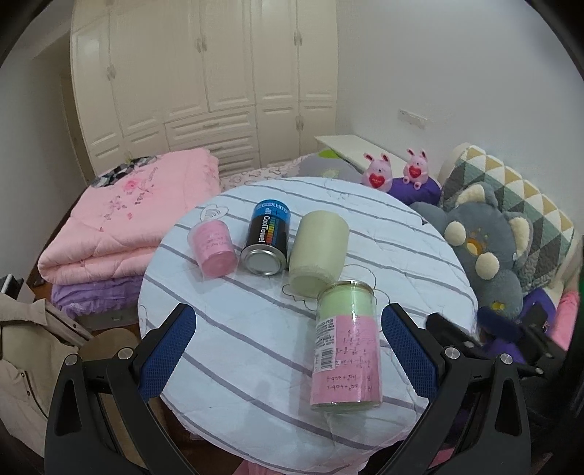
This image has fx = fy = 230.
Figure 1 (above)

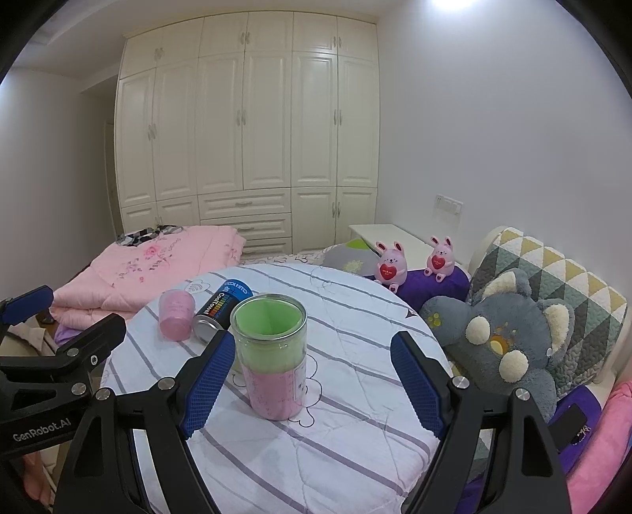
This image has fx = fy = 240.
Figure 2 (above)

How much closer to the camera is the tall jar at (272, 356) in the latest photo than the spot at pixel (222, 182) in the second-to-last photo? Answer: 129.0 cm
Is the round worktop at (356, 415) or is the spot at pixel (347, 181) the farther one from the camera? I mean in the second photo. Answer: The spot at pixel (347, 181)
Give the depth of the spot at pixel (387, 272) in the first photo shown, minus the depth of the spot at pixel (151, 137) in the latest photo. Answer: -114.7 cm
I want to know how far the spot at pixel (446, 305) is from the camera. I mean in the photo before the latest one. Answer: Approx. 26.0 cm
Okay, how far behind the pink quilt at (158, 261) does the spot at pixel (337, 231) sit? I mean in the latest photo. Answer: Approx. 118.1 cm
